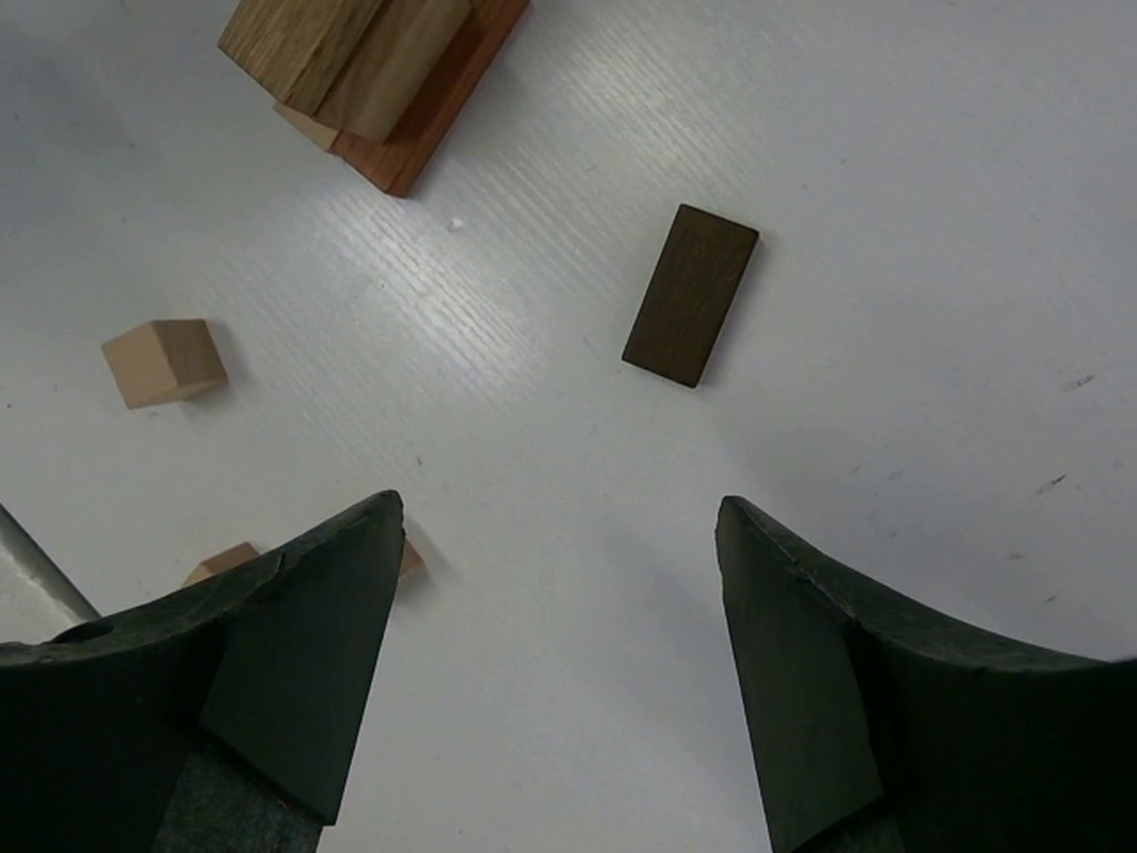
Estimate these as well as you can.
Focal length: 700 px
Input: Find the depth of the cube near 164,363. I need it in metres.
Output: 0.288
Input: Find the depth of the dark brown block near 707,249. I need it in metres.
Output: 0.245
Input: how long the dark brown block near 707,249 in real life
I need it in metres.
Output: 0.059
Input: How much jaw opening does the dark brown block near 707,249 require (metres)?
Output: 0.028
